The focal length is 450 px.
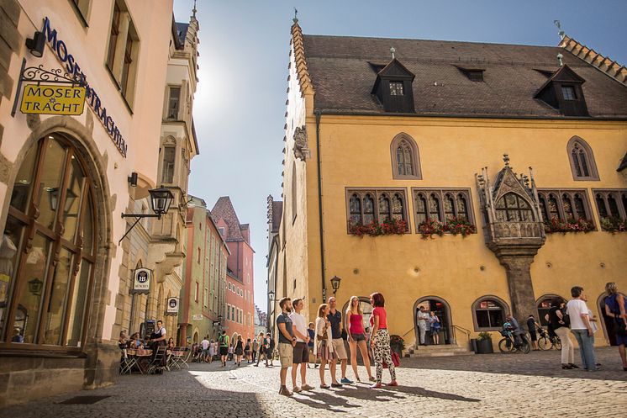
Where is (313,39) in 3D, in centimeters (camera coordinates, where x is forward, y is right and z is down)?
(2964, 3, -1106)

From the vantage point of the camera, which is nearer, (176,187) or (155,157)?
(155,157)

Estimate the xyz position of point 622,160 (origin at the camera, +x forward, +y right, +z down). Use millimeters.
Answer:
(23047, 15719, -2481)

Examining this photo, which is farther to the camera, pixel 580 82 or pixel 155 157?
pixel 580 82

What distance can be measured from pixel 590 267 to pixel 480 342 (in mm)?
6933

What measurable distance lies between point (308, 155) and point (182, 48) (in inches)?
348

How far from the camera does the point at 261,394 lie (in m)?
8.11

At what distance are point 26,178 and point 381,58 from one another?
970 inches

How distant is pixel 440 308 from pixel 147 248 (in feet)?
41.6

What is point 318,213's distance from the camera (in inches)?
795

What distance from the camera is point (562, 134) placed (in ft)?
76.5

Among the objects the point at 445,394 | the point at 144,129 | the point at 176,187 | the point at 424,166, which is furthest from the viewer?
the point at 424,166

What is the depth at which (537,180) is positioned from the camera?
73.3 ft

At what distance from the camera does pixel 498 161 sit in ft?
73.5

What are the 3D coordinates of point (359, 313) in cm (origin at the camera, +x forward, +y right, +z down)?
(951, 96, 219)

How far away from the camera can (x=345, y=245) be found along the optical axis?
65.2 feet

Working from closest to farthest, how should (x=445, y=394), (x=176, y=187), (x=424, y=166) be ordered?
(x=445, y=394) → (x=176, y=187) → (x=424, y=166)

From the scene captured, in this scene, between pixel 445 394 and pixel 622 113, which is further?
pixel 622 113

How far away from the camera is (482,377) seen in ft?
30.9

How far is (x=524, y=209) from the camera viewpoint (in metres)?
21.3

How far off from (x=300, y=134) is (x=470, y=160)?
842 cm

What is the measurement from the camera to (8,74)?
5.42m

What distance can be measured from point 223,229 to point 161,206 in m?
58.1
